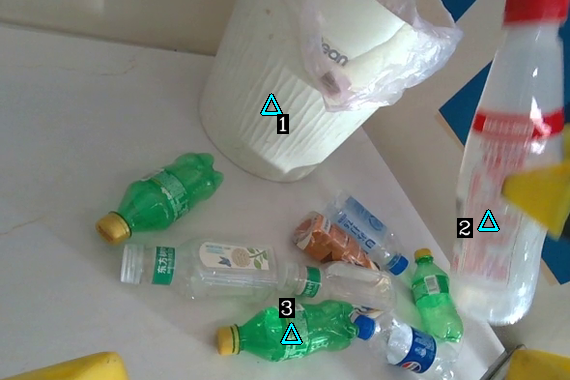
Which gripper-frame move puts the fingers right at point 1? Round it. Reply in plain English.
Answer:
5 cm to the left, 1 cm up and 43 cm forward, gripper frame.
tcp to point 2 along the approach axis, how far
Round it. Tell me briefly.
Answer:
15 cm or so.
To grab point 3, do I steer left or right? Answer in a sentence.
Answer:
It's left for point 3.
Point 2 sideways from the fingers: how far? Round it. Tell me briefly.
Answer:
11 cm to the right to line up with point 2.
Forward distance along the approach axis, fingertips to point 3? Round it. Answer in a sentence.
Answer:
That'd be 25 cm.
